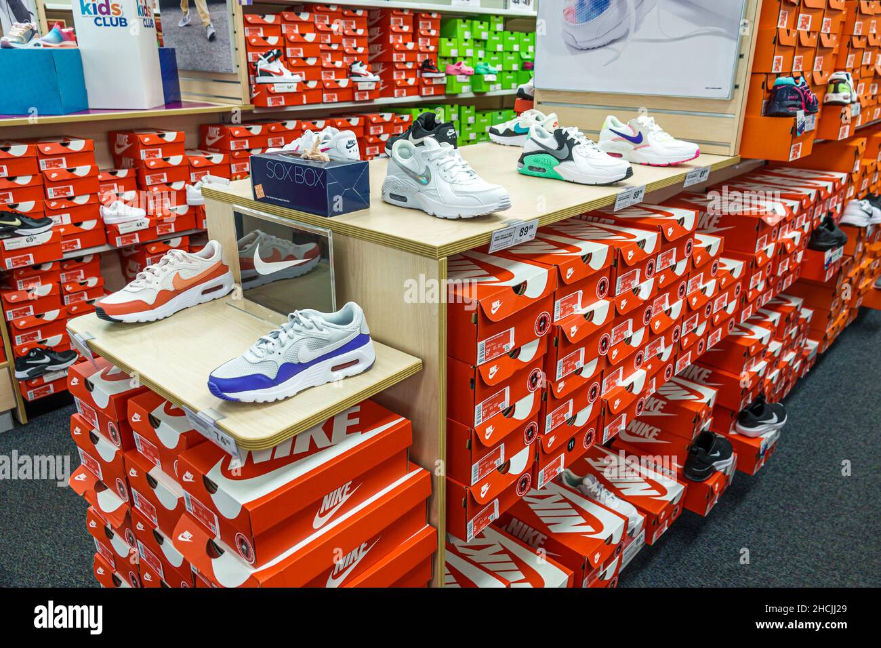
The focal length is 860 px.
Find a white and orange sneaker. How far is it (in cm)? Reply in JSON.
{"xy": [169, 287], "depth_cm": 152.3}
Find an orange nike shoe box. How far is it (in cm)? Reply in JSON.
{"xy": [320, 545], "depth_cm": 126.9}
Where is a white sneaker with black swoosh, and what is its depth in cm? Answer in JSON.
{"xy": [298, 356], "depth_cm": 128.4}
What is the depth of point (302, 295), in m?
1.52
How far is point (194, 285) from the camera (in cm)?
156.3
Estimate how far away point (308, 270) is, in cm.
148.9
